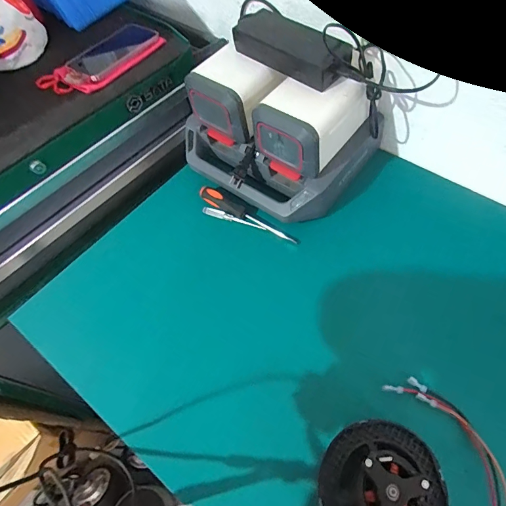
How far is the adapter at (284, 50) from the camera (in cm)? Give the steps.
Edges: (231, 30), (340, 76)
True size parallel to the image plane ≈ 17.1 cm
Apparent size = √((340 - 231)² + (76 - 30)²) = 118 px
Focal length ≈ 370 px
Distance from the camera = focal length · true size / apparent size = 370 · 17.1 / 118 = 53.6 cm
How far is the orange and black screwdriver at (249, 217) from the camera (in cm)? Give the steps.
Edges: (203, 208), (299, 241)
True size parallel to the image plane ≈ 16.6 cm
Apparent size = √((299 - 203)² + (241 - 208)²) = 102 px
Distance from the camera = focal length · true size / apparent size = 370 · 16.6 / 102 = 60.2 cm
